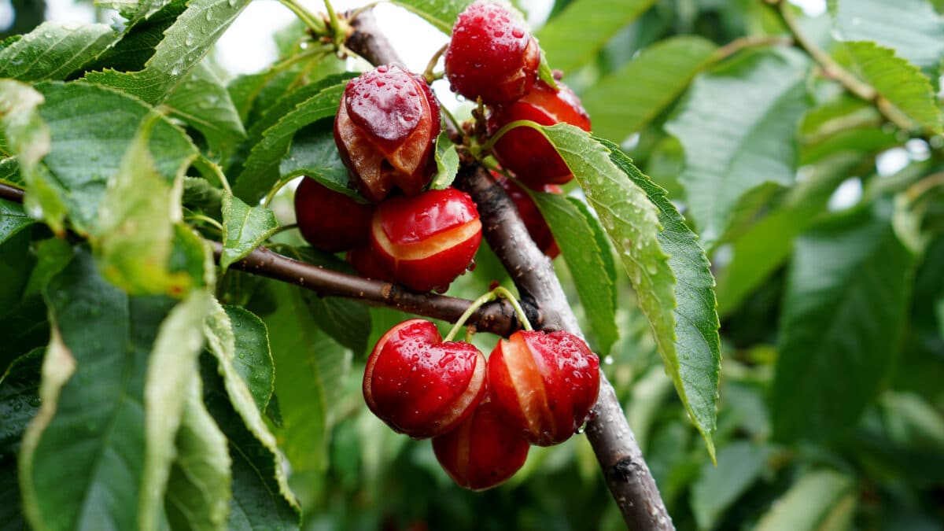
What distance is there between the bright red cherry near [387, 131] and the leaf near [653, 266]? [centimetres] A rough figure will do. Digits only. 6
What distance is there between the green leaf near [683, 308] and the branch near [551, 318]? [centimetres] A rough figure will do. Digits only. 3
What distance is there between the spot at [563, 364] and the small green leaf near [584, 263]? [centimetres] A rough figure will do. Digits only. 4
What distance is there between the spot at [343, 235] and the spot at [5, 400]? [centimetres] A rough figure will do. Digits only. 7
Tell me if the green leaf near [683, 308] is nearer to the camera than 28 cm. yes
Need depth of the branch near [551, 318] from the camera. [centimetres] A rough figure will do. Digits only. 21
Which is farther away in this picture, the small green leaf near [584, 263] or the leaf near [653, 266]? small green leaf
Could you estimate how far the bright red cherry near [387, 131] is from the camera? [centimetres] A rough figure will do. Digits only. 19
